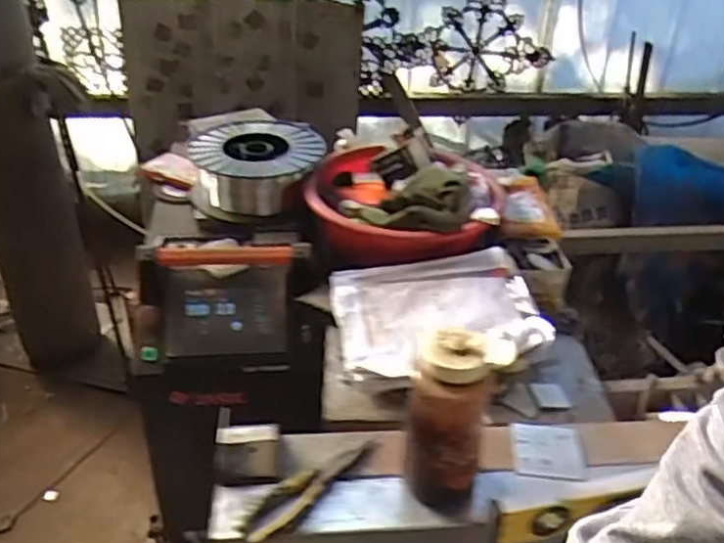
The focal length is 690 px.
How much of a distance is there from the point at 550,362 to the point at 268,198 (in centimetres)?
60.8

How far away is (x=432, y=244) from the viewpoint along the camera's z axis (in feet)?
3.833

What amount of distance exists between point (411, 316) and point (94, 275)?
1.335m

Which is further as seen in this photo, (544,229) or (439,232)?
(544,229)

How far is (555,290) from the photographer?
1211mm

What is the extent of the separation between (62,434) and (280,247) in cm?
98.8

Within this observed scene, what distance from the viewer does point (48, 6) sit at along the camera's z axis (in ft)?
6.610

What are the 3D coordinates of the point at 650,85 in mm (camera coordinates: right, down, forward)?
(1042, -672, 2451)

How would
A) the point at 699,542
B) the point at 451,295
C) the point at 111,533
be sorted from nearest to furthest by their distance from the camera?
the point at 699,542
the point at 451,295
the point at 111,533

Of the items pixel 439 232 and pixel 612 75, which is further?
pixel 612 75

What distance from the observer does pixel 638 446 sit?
0.848m

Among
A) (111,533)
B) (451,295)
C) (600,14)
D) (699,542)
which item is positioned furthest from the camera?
(600,14)

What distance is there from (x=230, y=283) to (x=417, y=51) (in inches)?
51.80

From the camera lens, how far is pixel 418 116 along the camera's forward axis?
2412 mm

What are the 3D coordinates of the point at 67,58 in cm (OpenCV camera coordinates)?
(-93.2, -67.6, 218.5)

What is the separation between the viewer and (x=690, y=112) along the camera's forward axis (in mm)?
2377

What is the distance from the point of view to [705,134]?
2.298 meters

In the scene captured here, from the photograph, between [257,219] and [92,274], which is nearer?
[257,219]

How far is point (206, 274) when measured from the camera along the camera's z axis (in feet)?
3.948

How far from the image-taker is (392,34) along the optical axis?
2177 millimetres

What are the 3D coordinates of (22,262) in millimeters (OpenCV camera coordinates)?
(-964, -25, 1965)

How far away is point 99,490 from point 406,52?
1.555m

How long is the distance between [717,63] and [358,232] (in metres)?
1.916
